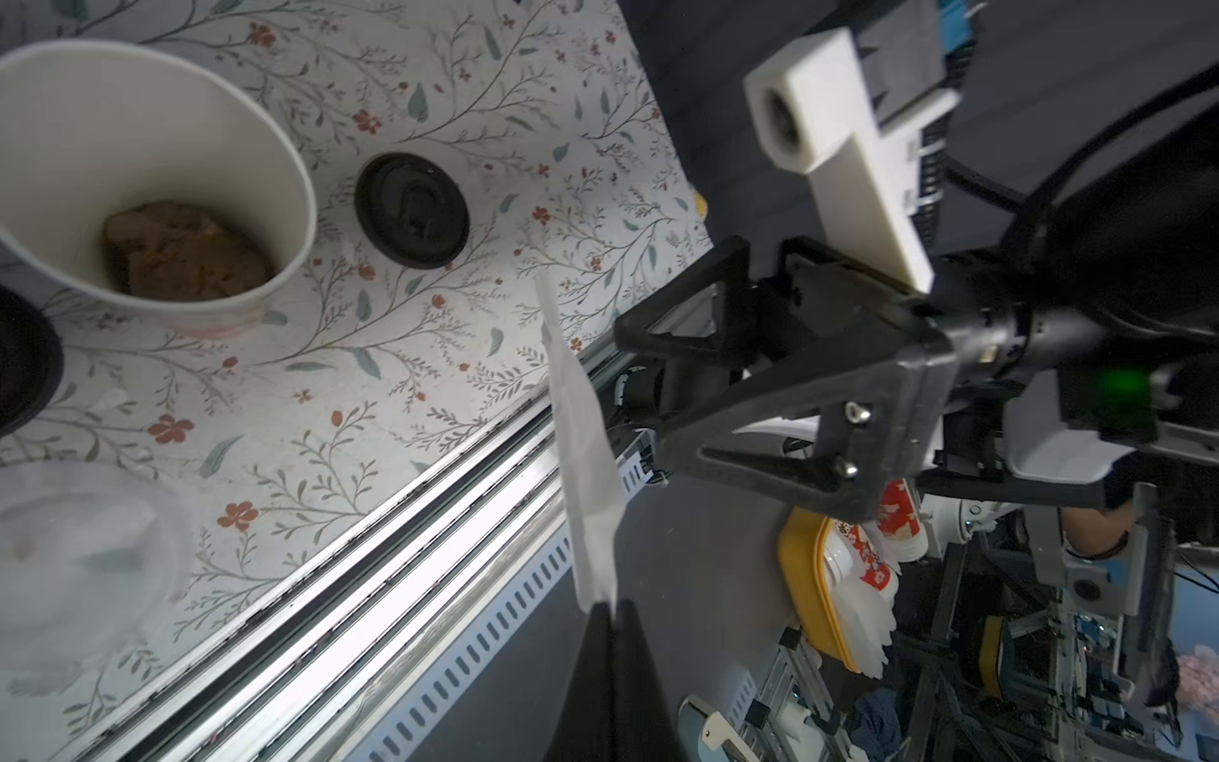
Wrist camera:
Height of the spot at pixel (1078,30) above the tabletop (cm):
36.1
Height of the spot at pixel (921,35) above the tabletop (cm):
34.7
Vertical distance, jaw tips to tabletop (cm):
29.9
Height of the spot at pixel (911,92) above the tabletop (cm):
34.2
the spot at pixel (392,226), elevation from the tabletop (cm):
2.0
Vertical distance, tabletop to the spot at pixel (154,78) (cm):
16.3
